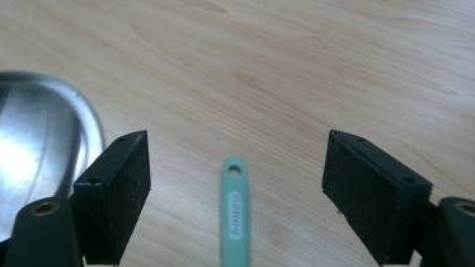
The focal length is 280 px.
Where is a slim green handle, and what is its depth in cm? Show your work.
Location: (234, 193)
Edge pixels: (221, 219), (248, 219)
Span in the image = 248 − 221 = 27 px
Physical span ≈ 1.4 cm
Distance from the camera = focal length × physical span / span in the image = 280 × 1.4 / 27 = 14.5 cm
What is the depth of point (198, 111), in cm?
18.1
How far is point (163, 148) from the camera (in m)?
0.17
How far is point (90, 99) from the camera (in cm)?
18.4
